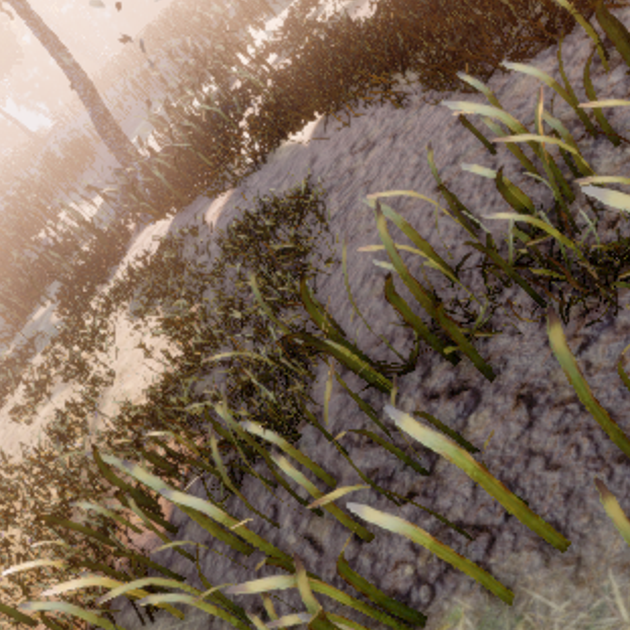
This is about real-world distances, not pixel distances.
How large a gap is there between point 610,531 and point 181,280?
305 inches

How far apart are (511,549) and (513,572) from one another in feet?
0.38

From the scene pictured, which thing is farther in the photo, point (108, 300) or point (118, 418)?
point (108, 300)

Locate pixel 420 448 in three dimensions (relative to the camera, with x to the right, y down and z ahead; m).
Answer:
(0.64, 0.84, 4.04)

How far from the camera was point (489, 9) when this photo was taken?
24.1ft

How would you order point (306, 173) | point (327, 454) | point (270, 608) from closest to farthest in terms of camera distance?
1. point (270, 608)
2. point (327, 454)
3. point (306, 173)

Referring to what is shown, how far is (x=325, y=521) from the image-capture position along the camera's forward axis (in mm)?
4195

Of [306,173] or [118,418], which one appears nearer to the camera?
[118,418]

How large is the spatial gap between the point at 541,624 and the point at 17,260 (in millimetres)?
19346

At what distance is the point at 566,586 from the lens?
2818mm

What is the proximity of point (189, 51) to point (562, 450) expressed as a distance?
80.4ft

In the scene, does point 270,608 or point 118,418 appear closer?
point 270,608

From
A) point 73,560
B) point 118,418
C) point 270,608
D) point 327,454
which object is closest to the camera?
point 270,608

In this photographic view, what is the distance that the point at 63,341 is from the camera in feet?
41.7

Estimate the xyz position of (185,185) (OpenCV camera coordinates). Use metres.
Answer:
(-2.84, -2.75, 13.94)

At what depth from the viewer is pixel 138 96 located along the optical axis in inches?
1073

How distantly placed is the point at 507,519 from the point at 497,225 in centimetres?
255

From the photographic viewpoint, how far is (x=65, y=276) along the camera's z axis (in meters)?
16.9

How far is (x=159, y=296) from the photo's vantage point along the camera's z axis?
10.1 metres

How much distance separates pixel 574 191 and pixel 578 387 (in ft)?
7.80

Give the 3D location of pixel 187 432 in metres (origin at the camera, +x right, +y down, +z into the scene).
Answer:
(-1.29, 1.18, 6.30)

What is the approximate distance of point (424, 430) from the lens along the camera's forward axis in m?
2.77

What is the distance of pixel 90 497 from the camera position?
6913 mm
